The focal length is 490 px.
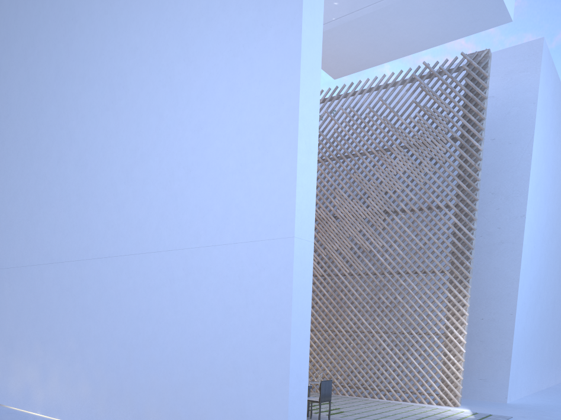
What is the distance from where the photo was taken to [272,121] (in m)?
3.09

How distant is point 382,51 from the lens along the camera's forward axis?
6.40 m

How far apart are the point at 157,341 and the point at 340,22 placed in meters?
3.57

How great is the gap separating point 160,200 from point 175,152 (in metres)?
0.32

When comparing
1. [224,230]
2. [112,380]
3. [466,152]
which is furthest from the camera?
[466,152]

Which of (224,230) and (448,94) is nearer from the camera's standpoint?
(224,230)

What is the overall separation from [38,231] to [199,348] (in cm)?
229

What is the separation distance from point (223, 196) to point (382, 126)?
5.67m

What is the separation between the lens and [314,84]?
3.12m

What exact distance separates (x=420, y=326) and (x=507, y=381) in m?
1.49

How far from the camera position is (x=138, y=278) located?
363 centimetres

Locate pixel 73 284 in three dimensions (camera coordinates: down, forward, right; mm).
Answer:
(595, 4164, -1726)

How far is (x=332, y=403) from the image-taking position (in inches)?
222

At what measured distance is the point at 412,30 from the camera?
601 centimetres

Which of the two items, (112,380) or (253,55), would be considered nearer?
(253,55)

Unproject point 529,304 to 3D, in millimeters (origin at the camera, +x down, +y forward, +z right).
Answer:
(1292, 7108, 3632)

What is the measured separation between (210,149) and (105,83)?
1.28 metres

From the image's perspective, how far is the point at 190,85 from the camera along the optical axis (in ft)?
11.7

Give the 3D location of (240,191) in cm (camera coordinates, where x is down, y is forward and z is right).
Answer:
(-9, 315, -24)

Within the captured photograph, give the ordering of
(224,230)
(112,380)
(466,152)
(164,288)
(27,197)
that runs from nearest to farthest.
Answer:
1. (224,230)
2. (164,288)
3. (112,380)
4. (27,197)
5. (466,152)

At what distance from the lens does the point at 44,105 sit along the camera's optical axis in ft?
15.5

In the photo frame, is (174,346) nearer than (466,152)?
Yes

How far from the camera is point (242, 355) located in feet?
9.50
